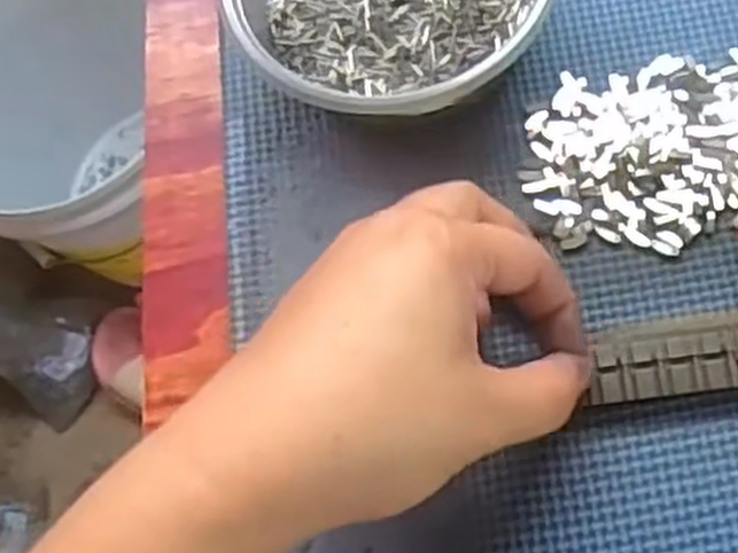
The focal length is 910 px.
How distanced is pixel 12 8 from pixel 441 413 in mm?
773

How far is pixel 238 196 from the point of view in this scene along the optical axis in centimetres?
34.8

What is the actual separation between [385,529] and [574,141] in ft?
0.492

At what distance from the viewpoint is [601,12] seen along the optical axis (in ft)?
1.126

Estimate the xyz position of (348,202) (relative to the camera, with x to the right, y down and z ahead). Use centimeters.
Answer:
(-0.5, -2.7, 33.9)

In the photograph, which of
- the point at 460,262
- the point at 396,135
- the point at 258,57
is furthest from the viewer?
the point at 396,135

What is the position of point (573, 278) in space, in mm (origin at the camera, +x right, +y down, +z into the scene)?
(72, 1, 308)

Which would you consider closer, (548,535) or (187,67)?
(548,535)

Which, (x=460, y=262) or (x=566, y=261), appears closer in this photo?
(x=460, y=262)

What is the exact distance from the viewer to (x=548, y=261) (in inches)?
10.72

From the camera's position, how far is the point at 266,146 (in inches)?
13.88

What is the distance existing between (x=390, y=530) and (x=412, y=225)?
0.358ft

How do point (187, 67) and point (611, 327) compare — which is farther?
point (187, 67)

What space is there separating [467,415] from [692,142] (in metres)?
0.148

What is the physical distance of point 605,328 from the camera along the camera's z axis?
300 millimetres

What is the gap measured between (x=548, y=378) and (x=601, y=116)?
120mm

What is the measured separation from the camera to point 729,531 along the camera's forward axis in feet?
0.883

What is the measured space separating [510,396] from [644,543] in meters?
0.079

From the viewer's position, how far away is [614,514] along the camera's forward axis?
27.8cm

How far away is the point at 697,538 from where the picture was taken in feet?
0.888

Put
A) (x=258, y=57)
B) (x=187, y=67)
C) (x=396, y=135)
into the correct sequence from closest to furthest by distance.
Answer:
(x=258, y=57), (x=396, y=135), (x=187, y=67)

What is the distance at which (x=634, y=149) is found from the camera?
315 millimetres

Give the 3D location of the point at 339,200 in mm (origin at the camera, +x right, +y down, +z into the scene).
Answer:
(-9, -28, 340)
